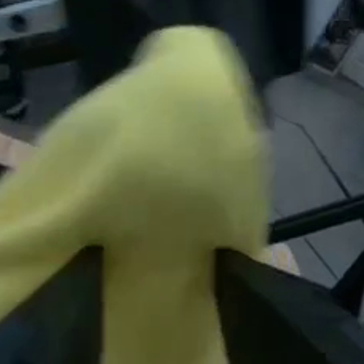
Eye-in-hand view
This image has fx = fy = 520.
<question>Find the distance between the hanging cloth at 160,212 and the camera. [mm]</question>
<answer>101</answer>
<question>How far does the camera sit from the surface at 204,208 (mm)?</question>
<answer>102</answer>
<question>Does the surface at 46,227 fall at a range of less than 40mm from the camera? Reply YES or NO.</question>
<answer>NO.</answer>
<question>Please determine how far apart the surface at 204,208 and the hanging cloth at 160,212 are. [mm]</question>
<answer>9</answer>
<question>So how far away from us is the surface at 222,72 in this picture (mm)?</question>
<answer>100</answer>
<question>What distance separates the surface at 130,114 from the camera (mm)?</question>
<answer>98</answer>
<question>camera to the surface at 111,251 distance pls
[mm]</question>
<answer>104</answer>
